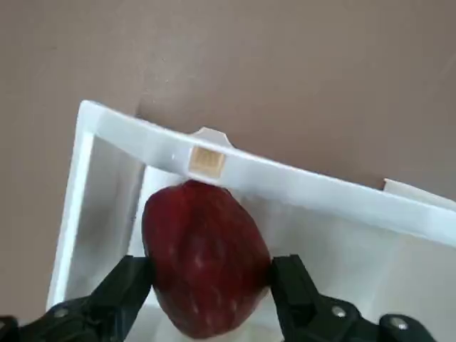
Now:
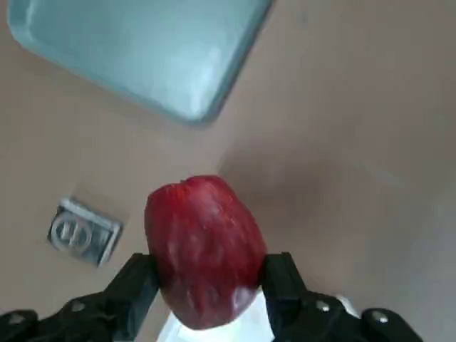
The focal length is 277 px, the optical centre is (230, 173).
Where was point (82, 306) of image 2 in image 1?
on the gripper
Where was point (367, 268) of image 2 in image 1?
[433, 104]
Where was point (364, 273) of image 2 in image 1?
[429, 115]
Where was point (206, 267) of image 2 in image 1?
moved
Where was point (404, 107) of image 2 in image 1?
out of view
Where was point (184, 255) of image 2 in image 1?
moved
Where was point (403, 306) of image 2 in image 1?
out of view
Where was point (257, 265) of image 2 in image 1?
on the gripper
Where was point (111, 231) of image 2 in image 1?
out of view
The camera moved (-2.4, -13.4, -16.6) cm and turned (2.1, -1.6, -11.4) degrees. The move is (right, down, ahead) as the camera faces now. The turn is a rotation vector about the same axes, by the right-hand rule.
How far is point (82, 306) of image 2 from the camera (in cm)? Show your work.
In image 1: it moves with the camera, so can't triangulate
Depth ≈ 9.5 cm
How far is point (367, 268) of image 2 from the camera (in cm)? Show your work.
In image 1: (433, 104)
Lens distortion: small
With the camera's turn undone = (433, 104) rotated by (-2.1, 1.6, 11.4) degrees = (453, 156)
Parallax in y = 156 - 268 = -112 px
Pixels from centre = 156 - 173 = -17 px
Depth = (focal length · move down - pixels from centre · move ahead) / parallax = (277 · (-13.4) - (-17) · (-16.6)) / (-112) = (-3711.8 - 282.2) / (-112) = -3994 / (-112) = 35.7 cm
